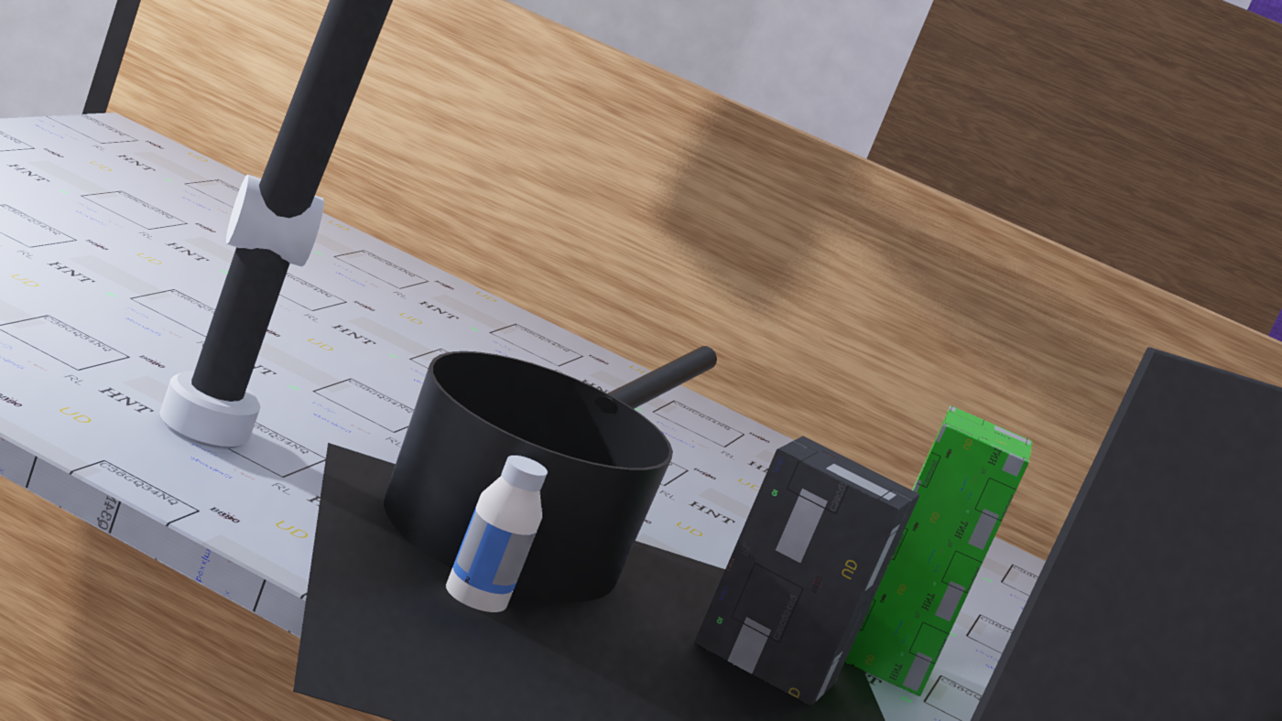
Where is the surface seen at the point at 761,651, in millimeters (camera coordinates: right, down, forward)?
(90, 218, 1523)

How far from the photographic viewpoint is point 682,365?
1744 mm

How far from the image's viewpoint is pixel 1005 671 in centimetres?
124.6

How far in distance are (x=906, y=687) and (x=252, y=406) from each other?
0.56 metres

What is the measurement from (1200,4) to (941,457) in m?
2.15

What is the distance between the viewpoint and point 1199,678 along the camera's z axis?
4.252 feet

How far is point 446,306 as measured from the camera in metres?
2.14

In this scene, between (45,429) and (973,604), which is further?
(973,604)

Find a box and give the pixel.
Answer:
(806, 568)

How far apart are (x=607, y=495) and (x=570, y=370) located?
60.2cm

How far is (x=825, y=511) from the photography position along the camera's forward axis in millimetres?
1491

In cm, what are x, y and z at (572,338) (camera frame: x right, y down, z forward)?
(-7.4, -2.4, 220.7)

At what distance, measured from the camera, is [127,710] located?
8.161 ft

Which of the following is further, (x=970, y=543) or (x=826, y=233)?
(x=826, y=233)

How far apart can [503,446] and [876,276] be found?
0.73 metres

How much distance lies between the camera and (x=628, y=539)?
1548 mm

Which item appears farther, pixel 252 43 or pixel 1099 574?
pixel 252 43

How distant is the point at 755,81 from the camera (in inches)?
188.75
